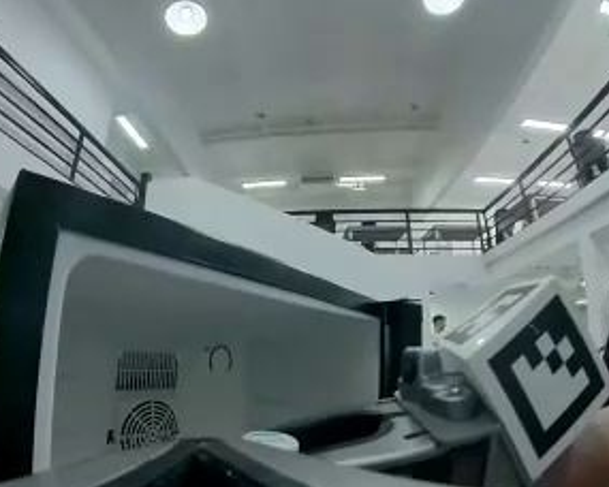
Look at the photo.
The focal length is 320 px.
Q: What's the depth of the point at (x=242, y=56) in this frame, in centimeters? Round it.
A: 502
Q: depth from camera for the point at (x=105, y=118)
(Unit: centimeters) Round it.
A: 399
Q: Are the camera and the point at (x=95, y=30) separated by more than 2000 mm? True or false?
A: True
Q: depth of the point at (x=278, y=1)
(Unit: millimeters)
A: 4208
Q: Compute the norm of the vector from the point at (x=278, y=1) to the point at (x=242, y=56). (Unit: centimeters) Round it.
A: 113
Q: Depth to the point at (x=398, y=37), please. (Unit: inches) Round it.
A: 194
